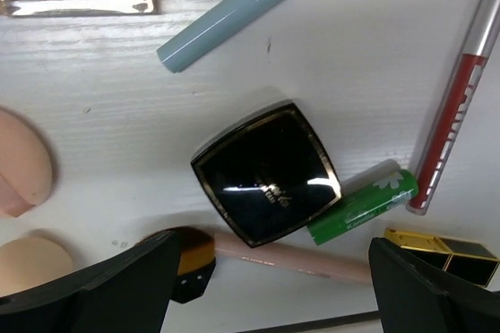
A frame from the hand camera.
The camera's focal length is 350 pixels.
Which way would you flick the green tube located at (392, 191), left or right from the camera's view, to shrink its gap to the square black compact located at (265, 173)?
Left.
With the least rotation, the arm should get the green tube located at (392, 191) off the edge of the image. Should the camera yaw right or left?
Left.
